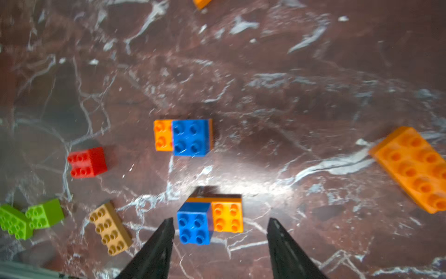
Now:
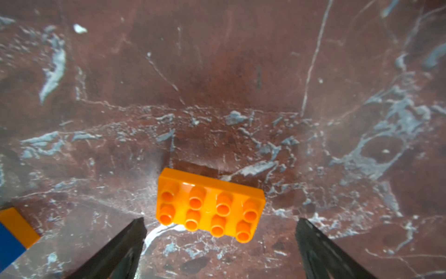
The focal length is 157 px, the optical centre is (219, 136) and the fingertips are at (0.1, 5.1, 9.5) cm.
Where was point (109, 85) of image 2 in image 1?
[342, 53]
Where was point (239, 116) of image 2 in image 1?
[426, 93]
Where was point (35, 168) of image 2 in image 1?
[250, 94]
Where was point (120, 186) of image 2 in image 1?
[305, 123]
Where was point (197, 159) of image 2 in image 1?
[378, 117]
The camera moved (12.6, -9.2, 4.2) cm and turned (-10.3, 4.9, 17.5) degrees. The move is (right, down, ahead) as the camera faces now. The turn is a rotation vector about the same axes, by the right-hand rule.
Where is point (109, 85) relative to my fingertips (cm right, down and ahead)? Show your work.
Same point in image 1: (342, 53)
Lens distortion: small
Without the rotation = (342, 53) rotated by (10.3, -4.9, -17.5) degrees = (300, -17)
Parallax in x = 300 - 109 = 191 px
Pixels from centre = 300 - 219 = 81 px
Depth = (focal length · move right - pixels from centre · move ahead) / parallax = (157 · 12.6 - 81 · 4.2) / 191 = (1978.2 - 340.2) / 191 = 1638 / 191 = 8.6 cm
Right of the camera ≈ -6.0 cm
Down from the camera ≈ -2.6 cm
From the fingertips = (right, down, depth) - fingertips = (-6.0, -2.6, 8.6) - (0.1, 5.1, 9.5) = (-6.1, -7.7, -0.9) cm
Between the fingers? no
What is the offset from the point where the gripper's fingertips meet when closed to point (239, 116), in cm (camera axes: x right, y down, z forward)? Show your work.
Same point in image 1: (426, 93)
Lens distortion: small
Without the rotation = (426, 93) rotated by (10.3, -4.9, -17.5) degrees = (385, 7)
Parallax in x = 385 - 239 = 146 px
Pixels from centre = 385 - 219 = 166 px
Depth = (focal length · move right - pixels from centre · move ahead) / parallax = (157 · 12.6 - 166 · 4.2) / 146 = (1978.2 - 697.2) / 146 = 1281 / 146 = 8.8 cm
Right of the camera = (x - centre x) · depth / focal length = (239 - 219) · 8.8 / 157 = 1.1 cm
Down from the camera = (y - centre y) · depth / focal length = (116 - 136) · 8.8 / 157 = -1.1 cm
From the fingertips = (right, down, depth) - fingertips = (1.1, -1.1, 8.8) - (0.1, 5.1, 9.5) = (1.0, -6.2, -0.7) cm
Between the fingers? no
